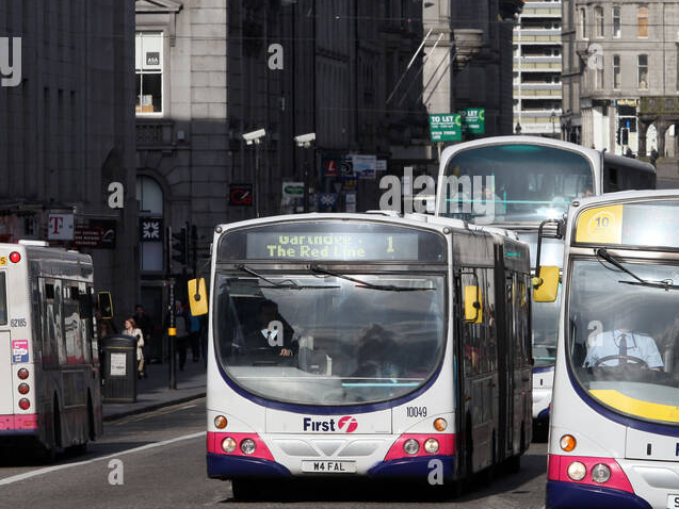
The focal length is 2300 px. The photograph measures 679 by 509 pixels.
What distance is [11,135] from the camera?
51.4 m

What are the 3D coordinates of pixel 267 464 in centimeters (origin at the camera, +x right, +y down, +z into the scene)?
(-67, 196, 2156)

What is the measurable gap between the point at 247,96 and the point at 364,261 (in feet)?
171

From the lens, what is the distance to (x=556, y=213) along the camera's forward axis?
3464 cm

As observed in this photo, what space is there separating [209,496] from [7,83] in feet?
94.5

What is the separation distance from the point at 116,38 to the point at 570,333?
43.3 meters

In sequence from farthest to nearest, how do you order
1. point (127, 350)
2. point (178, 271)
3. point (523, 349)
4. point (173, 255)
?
point (178, 271), point (173, 255), point (127, 350), point (523, 349)

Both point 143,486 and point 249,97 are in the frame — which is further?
point 249,97

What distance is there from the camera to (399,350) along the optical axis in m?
21.8

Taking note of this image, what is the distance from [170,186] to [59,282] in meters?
40.6

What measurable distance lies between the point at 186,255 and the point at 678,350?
34738 millimetres

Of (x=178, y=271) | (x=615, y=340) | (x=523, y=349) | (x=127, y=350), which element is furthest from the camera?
(x=178, y=271)

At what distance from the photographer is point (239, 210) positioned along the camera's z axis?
73195 millimetres

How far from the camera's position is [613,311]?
1878 cm

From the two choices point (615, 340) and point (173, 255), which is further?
point (173, 255)

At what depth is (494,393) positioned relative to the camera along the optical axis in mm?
24661

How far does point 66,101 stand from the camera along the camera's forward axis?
56443 millimetres

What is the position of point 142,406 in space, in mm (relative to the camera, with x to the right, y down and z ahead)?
(-3715, 2864, 43676)

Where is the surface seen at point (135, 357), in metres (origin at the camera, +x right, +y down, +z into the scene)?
(-3.98, 2.01, 45.31)

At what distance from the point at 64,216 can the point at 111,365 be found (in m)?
4.76

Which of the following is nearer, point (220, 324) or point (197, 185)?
point (220, 324)

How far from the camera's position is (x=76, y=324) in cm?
3099

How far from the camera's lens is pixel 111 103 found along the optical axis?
61.1 metres
